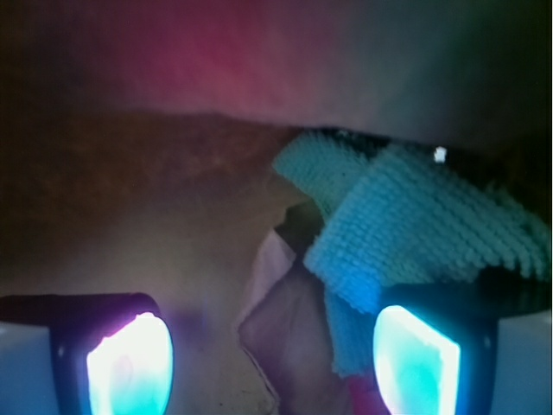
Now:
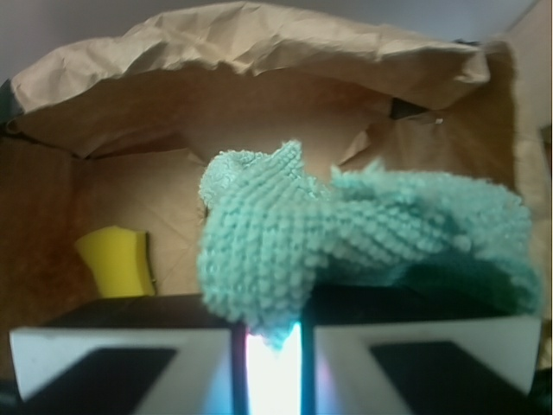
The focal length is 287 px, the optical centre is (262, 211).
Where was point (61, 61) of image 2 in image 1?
out of view
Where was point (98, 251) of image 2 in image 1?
out of view
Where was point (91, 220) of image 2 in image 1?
out of view
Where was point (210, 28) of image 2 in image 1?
out of view
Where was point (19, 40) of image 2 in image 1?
out of view
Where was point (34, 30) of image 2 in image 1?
out of view
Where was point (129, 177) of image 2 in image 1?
out of view
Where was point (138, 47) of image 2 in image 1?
out of view
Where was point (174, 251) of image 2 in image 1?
out of view
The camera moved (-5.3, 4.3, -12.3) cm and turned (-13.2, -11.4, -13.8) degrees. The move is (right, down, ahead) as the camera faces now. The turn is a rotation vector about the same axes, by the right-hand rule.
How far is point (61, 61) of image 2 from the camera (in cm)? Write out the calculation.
Same point in image 1: out of view, so can't triangulate
Depth by eye ≈ 12.2 cm
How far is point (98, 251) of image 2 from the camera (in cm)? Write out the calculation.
Same point in image 1: out of view, so can't triangulate
Depth by eye ≈ 20.0 cm
